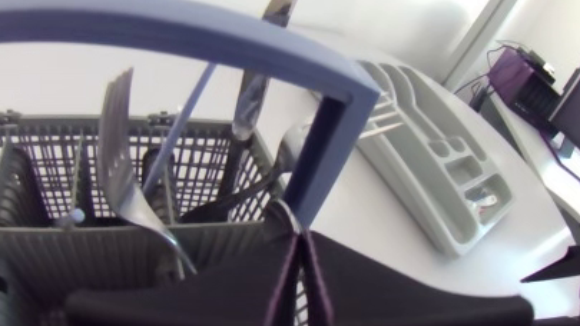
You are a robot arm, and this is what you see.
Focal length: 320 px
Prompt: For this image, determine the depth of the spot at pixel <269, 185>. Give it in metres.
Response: It's roughly 0.18 metres from the lens.

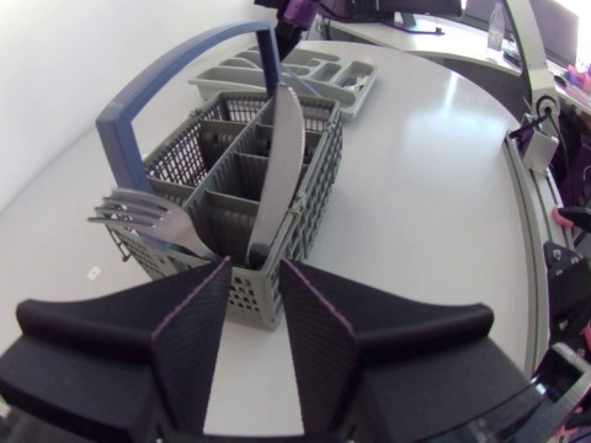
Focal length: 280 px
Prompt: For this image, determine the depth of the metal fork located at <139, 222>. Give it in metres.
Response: It's roughly 0.13 metres from the lens.

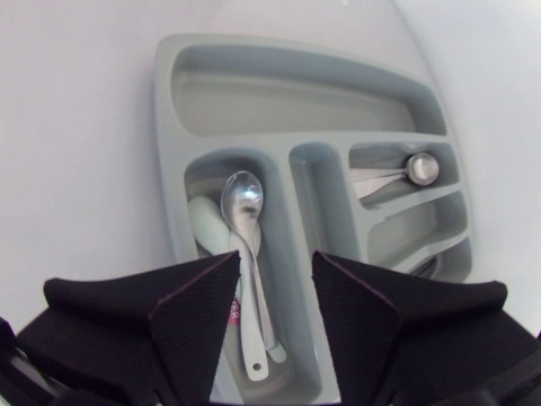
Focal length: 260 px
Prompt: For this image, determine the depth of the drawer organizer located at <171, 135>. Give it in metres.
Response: It's roughly 0.13 metres from the lens.

